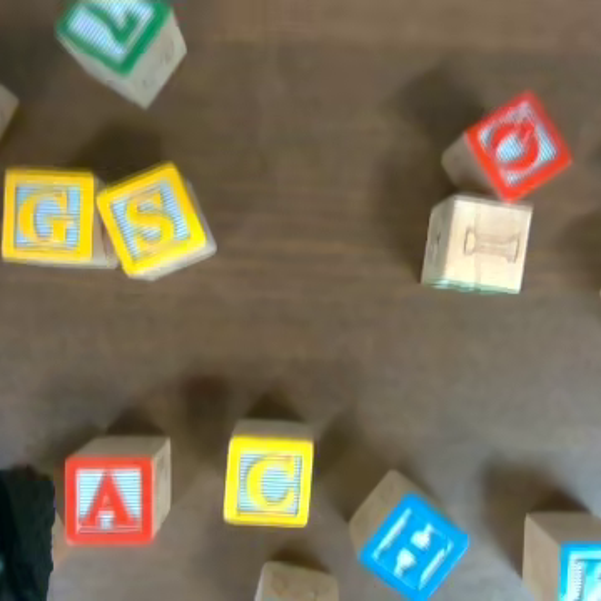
Put a dot at the midpoint of the yellow block near [47, 226] and the red-edged cube near [508, 156]: is the yellow block near [47, 226] to the dot's right or left?
Left.
Moving from the red-edged cube near [508, 156] to the yellow block near [47, 226], does the horizontal pixel coordinate increase?
No.
